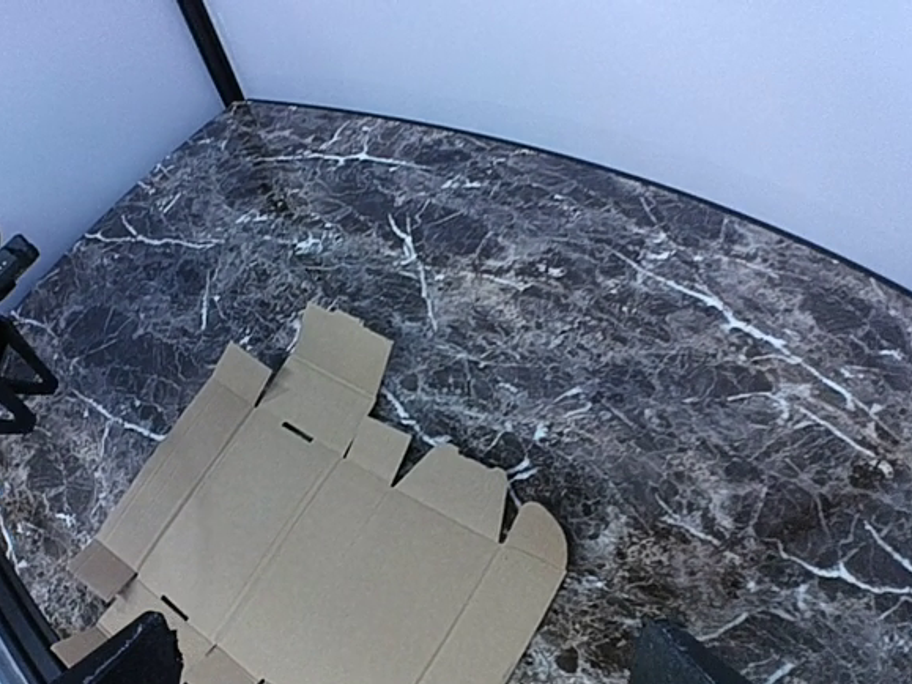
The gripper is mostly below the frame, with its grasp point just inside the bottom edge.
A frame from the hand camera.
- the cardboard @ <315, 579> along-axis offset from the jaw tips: 20.8 centimetres
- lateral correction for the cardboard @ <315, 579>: Left
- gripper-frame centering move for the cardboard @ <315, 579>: Left by 6.5 centimetres, down by 20.1 centimetres
